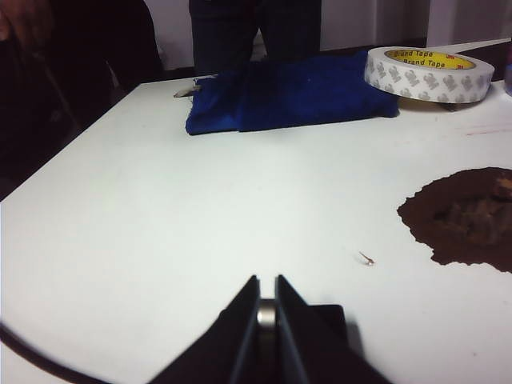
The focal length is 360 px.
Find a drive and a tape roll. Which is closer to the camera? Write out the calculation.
Drive: pixel (266, 314), depth: about 8.7 cm
Tape roll: pixel (428, 74), depth: about 30.0 cm
Compare the depths: 8.7 < 30.0
Closer: drive
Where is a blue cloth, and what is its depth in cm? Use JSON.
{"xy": [296, 96], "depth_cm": 36.1}
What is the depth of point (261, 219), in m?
0.228
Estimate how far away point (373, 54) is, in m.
0.345
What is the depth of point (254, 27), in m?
1.134
